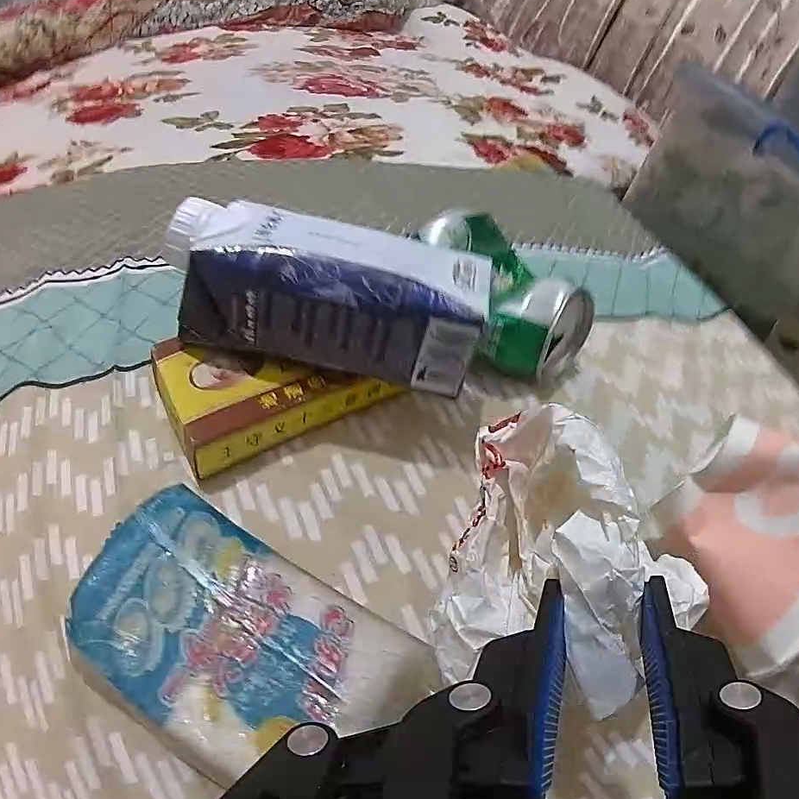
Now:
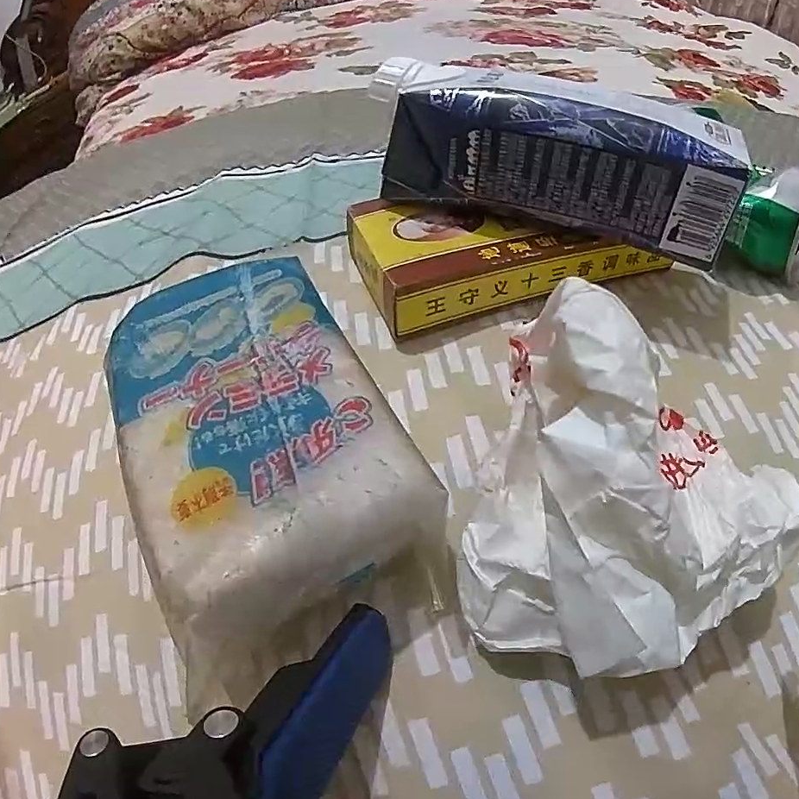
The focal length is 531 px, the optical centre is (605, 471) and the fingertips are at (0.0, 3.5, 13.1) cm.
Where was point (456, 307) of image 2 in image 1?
[245, 449]
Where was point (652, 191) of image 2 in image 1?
[401, 340]
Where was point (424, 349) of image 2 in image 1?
[221, 488]
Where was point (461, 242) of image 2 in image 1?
[245, 389]
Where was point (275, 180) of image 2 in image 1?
[91, 290]
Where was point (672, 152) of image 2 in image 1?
[417, 306]
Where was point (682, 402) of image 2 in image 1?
[435, 519]
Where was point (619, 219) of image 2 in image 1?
[375, 364]
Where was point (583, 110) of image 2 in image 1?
[343, 268]
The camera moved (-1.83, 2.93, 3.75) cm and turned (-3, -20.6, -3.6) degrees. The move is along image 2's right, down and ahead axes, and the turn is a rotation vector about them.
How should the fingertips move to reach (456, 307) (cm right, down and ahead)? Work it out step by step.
In image 1: (245, 449)
Lens distortion: large, but it has little effect on this depth
Without the rotation = (245, 449) rotated by (3, 20.6, 3.6) degrees = (479, 412)
Disparity in y = 412 - 307 = 105 px
Pixels from centre = 412 - 471 = -59 px
Depth = (focal length · move down - pixels from centre · move ahead) / disparity = (531 · 2.93 - (-59) · 3.75) / 105 = (1555.83 - (-221.25)) / 105 = 1777.08 / 105 = 16.9 cm
Right of the camera ≈ -5.1 cm
Down from the camera ≈ -5.6 cm
From the fingertips = (right, down, depth) - fingertips = (-5.1, -5.6, 16.9) - (0.0, 3.5, 13.1) = (-5.1, -9.1, 3.8) cm
Between the fingers? no
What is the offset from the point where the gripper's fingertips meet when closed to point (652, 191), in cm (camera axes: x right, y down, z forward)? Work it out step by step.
In image 1: (401, 340)
Lens distortion: too large to triangulate
Estimated depth ≈ 15.0 cm
Right of the camera ≈ 1.5 cm
Down from the camera ≈ -8.8 cm
From the fingertips = (right, down, depth) - fingertips = (1.5, -8.8, 15.0) - (0.0, 3.5, 13.1) = (1.5, -12.3, 1.9) cm
Between the fingers? no
